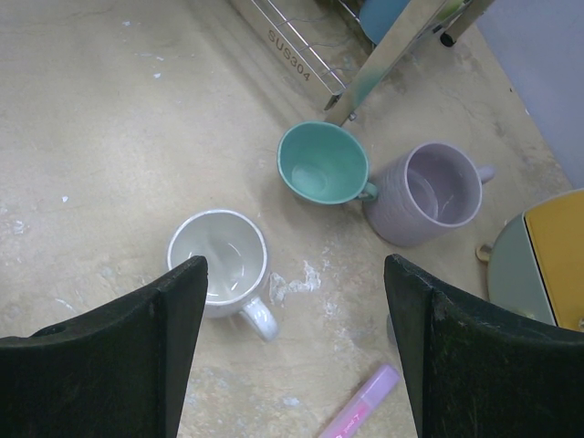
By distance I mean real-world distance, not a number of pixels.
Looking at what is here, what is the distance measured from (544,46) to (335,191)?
1.218 feet

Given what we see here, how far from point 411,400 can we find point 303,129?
0.29m

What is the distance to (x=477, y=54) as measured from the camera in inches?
20.80

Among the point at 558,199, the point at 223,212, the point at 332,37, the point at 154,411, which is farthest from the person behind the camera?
the point at 332,37

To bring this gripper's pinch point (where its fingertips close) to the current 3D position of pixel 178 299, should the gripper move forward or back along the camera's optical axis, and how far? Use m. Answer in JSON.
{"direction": "back", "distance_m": 0.037}

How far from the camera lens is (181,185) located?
0.38 meters

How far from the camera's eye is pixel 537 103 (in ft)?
1.70

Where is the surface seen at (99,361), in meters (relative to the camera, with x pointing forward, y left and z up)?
(0.069, 0.039, -0.027)

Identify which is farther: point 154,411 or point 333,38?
point 333,38

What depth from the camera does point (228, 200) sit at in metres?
0.38

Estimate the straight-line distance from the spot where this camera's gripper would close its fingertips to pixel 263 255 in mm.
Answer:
147

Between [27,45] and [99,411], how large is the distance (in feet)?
1.45

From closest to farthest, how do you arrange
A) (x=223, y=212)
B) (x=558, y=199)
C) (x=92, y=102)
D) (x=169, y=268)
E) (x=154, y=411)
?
(x=154, y=411)
(x=169, y=268)
(x=223, y=212)
(x=558, y=199)
(x=92, y=102)

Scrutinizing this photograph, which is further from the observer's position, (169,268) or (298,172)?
(298,172)

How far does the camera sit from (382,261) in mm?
414

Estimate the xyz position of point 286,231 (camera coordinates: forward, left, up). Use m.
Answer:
(0.393, 0.012, -0.008)

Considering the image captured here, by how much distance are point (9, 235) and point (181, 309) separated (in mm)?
310

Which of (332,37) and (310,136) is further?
(332,37)

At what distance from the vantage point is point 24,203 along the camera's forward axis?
0.34 m

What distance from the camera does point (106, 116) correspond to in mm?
371

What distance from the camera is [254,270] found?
0.987 feet

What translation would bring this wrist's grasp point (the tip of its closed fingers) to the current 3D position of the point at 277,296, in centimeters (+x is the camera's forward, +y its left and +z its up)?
(22.5, 2.0, -6.0)

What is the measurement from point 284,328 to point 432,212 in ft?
0.74

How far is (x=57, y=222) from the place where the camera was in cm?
33.8

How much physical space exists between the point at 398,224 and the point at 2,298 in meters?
0.38

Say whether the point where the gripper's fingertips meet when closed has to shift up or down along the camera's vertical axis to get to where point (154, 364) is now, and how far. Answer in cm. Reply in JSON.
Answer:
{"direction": "down", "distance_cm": 2.2}

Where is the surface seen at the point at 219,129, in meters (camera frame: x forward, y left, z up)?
(0.399, 0.088, 0.106)
